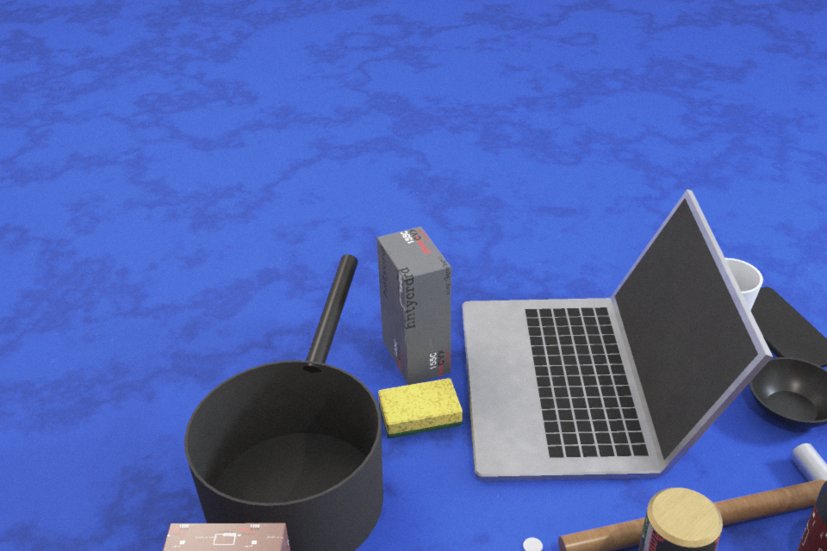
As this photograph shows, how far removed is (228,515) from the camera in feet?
2.791

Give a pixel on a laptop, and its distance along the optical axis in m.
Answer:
[612, 365], 1.111 m

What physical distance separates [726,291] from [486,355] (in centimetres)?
31.2

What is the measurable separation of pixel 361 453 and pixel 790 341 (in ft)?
1.890

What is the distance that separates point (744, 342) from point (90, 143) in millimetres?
1236

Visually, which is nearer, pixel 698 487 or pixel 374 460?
pixel 374 460

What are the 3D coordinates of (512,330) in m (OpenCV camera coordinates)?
(0.131, 0.073, 1.171)

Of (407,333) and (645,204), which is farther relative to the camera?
(645,204)

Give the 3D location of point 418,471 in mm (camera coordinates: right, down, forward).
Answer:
(5, 222, 999)

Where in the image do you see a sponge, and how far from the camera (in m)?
(419, 408), 1.041 m

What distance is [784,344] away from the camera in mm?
1141

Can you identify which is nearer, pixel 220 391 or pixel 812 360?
pixel 220 391

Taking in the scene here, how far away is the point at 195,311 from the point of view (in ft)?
4.065

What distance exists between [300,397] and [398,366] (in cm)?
16.5

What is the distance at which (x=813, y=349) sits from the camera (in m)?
1.131

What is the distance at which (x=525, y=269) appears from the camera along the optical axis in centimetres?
129.8

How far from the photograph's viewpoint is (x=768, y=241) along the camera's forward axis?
1.339m

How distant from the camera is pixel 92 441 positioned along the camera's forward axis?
104.8cm

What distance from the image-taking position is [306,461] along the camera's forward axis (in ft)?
3.314
